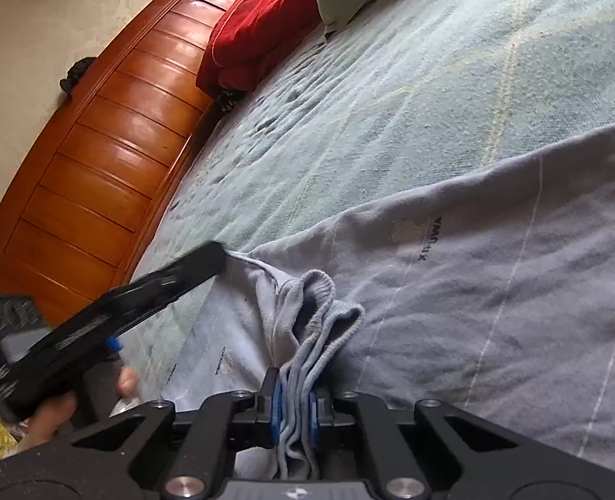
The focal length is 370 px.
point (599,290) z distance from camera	0.072 metres
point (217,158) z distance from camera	0.784 metres
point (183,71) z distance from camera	1.222 metres
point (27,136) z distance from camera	0.988 metres
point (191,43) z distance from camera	1.248 metres
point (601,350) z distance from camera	0.065 metres
